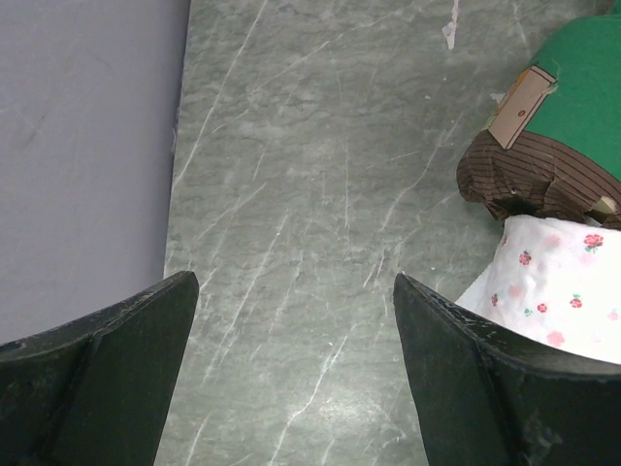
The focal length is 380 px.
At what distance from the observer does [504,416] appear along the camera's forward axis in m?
0.065

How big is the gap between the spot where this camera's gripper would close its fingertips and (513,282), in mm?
182

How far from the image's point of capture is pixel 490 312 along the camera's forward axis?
0.913ft

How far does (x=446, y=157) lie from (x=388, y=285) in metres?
0.131

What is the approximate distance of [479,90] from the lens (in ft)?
1.143

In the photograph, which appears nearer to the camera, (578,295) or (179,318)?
(179,318)

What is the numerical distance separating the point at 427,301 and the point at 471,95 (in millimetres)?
306

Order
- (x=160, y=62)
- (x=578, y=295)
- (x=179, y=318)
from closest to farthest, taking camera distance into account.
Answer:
(x=179, y=318)
(x=578, y=295)
(x=160, y=62)

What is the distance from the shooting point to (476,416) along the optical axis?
0.075m

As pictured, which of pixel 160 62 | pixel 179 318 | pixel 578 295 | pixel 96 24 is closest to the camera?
pixel 179 318

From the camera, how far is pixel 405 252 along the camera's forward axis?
0.354 m

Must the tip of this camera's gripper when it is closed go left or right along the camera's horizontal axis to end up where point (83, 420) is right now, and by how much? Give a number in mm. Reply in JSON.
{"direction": "left", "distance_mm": 48}

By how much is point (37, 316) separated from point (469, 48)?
437 mm

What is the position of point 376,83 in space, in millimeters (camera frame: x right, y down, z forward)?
(66, -148, 369)

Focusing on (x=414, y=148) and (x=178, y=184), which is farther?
(x=178, y=184)

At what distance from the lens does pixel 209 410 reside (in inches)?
15.21

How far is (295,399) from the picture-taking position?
368mm

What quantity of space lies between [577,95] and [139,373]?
0.290 meters

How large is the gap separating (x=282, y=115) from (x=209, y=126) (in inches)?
3.22

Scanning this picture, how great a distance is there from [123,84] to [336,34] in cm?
21.3

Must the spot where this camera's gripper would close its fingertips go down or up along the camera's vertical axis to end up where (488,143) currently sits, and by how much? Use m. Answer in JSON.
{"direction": "up", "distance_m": 0.085}

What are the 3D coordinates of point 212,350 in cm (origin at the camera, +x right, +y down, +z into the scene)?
(-9.9, 11.8, 38.9)

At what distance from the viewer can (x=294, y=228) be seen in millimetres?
378

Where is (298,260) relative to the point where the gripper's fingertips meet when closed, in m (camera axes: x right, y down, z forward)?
(-0.012, 0.006, 0.226)

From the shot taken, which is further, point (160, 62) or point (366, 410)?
point (160, 62)

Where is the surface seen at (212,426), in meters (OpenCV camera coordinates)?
(-0.098, 0.195, 0.385)

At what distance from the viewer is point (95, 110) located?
13.03 inches
